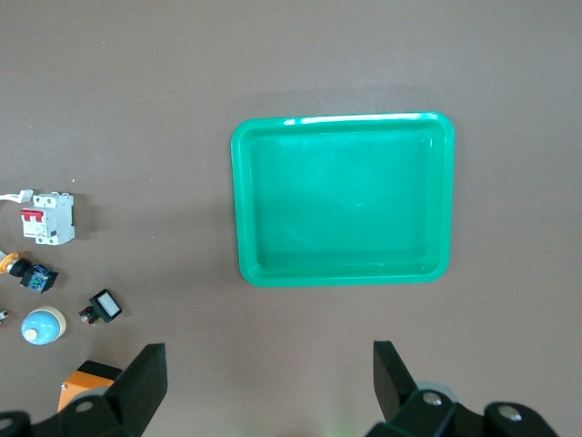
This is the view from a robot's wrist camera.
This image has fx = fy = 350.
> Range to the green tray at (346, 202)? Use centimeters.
From where the picture was taken, the green tray at (346, 202) is about 56.5 cm away.
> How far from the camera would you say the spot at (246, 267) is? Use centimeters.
The depth of the spot at (246, 267) is 56.7 cm.
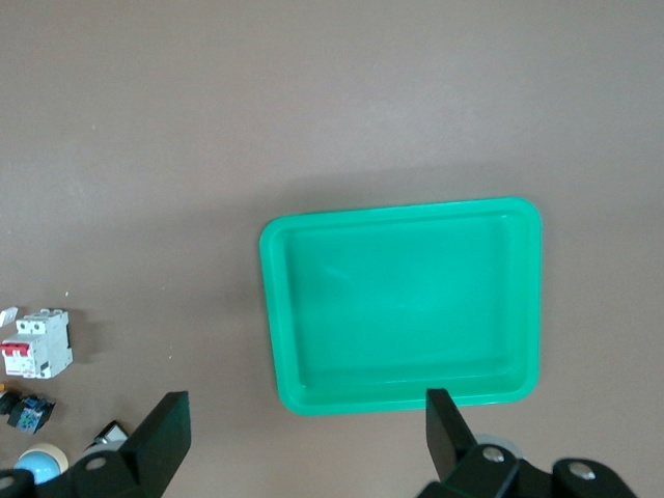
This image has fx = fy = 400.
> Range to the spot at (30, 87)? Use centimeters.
From where the picture was taken, the spot at (30, 87) is about 47.3 cm away.
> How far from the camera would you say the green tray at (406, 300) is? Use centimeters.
The depth of the green tray at (406, 300) is 51.5 cm.
